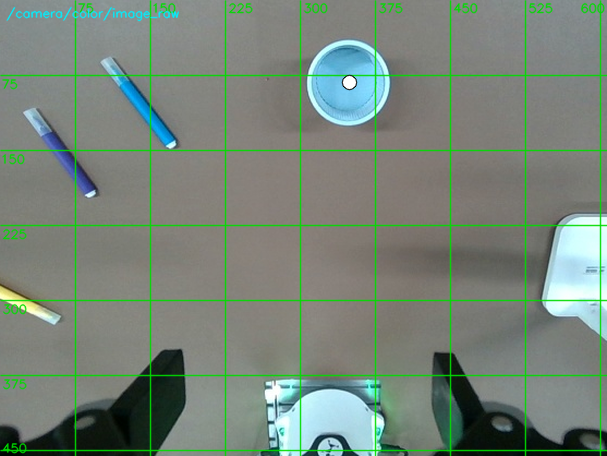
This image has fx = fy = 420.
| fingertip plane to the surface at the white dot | 16 inches |
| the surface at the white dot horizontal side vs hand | right |
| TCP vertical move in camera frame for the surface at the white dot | up |
